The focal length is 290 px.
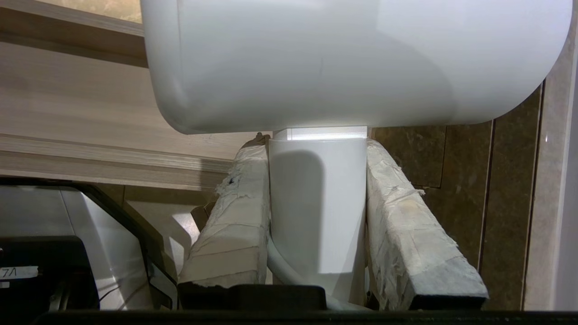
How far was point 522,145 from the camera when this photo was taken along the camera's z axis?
0.35 metres

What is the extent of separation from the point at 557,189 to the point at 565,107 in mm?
97

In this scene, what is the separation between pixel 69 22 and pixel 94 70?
11.6cm

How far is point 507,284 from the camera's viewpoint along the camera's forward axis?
13.87 inches

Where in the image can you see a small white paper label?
(18,272)

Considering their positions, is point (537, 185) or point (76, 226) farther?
point (76, 226)

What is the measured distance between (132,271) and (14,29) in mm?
430

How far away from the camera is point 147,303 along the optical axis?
547mm

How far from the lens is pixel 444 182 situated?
18.51 inches

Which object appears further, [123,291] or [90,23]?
[123,291]

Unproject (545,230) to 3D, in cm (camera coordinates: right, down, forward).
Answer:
(29.6, 7.7, 33.4)

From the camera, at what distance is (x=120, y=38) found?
416mm

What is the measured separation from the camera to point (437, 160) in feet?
1.60

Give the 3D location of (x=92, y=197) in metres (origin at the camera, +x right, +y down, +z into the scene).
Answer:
(-0.357, 0.059, 0.523)

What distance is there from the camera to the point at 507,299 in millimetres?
351

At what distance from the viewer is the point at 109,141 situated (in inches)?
19.80

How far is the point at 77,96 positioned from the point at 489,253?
666mm

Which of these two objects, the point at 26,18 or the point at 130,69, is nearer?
the point at 26,18
